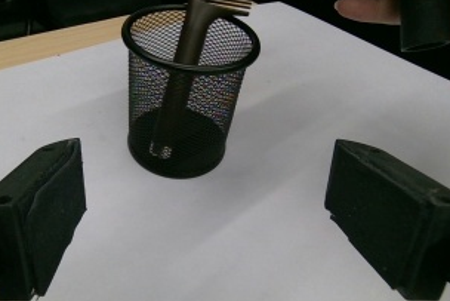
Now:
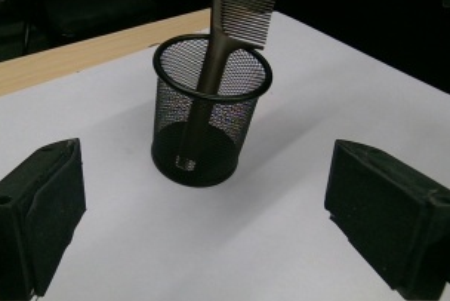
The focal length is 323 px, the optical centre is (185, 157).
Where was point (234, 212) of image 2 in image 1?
[215, 207]
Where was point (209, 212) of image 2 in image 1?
[186, 206]
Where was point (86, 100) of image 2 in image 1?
[63, 84]
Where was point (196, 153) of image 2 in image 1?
[173, 138]
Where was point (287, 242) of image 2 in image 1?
[275, 242]
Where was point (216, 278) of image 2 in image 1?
[188, 280]
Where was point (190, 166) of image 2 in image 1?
[165, 153]
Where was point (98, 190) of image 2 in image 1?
hidden
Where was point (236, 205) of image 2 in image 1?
[218, 199]
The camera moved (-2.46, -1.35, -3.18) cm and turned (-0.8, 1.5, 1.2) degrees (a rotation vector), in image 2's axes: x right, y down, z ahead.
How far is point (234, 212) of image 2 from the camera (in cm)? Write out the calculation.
Same point in image 1: (215, 207)
Lens distortion: small
With the camera's turn undone = (215, 207) rotated by (0.8, -1.5, -1.2) degrees = (207, 202)
Parallax in x = 207 - 234 = -27 px
Pixels from centre = 207 - 185 = 22 px
Depth = (focal length × move right - pixels from centre × move ahead) / parallax = (323 × (-2.46) - 22 × (-3.18)) / (-27) = (-794.58 - (-69.96)) / (-27) = -724.62 / (-27) = 26.8 cm
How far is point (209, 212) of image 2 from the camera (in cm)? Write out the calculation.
Same point in image 1: (186, 206)
Lens distortion: small
With the camera's turn undone = (186, 206) rotated by (0.8, -1.5, -1.2) degrees = (179, 201)
Parallax in x = 179 - 209 = -30 px
Pixels from centre = 179 - 185 = -6 px
Depth = (focal length × move right - pixels from centre × move ahead) / parallax = (323 × (-2.46) - (-6) × (-3.18)) / (-30) = (-794.58 - 19.08) / (-30) = -813.66 / (-30) = 27.1 cm
